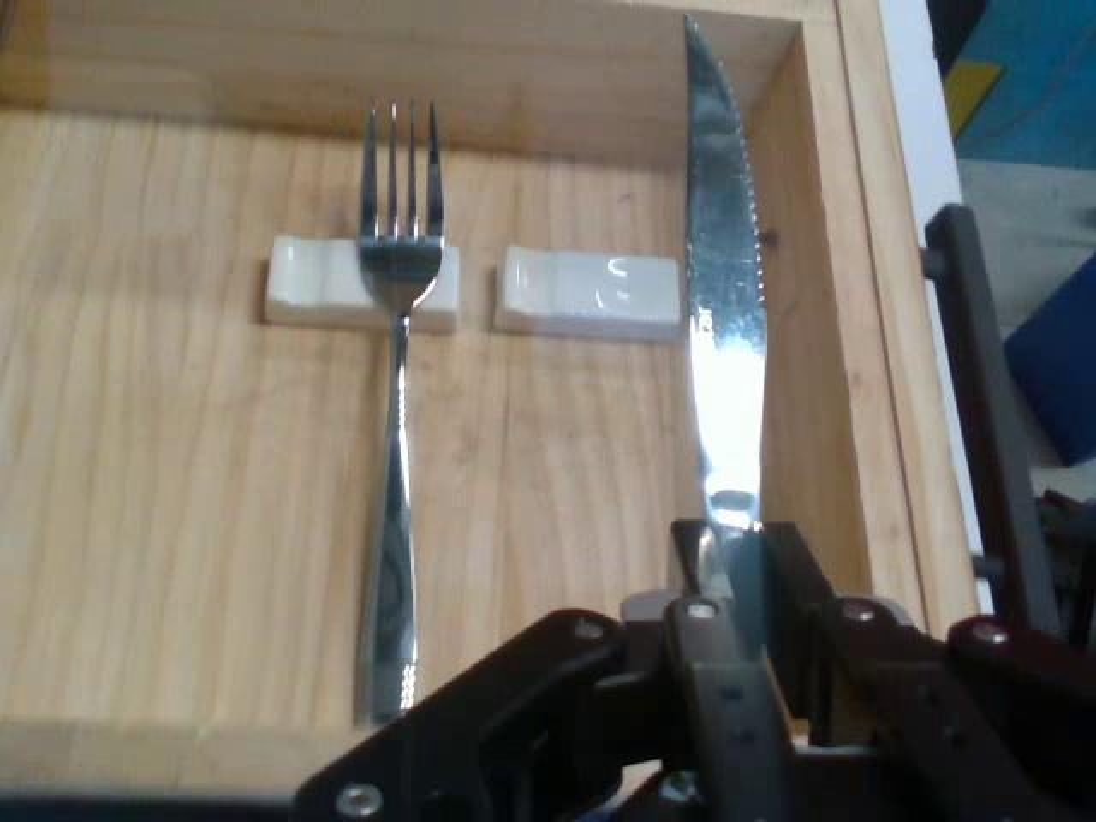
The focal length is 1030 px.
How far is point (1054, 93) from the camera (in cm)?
124.3
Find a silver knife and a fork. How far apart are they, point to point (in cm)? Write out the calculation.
Silver knife: pixel (728, 324), depth ≈ 18.8 cm
Fork: pixel (398, 264), depth ≈ 39.8 cm
Gap in the image plane ≈ 9.9 cm
Depth gap = 39.8 − 18.8 = 21.0 cm
Total distance = √(gap in the image plane² + depth gap²) = √(9.9² + 21.0²) = 23.2 cm
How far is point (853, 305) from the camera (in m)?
0.343
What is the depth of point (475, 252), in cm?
43.3
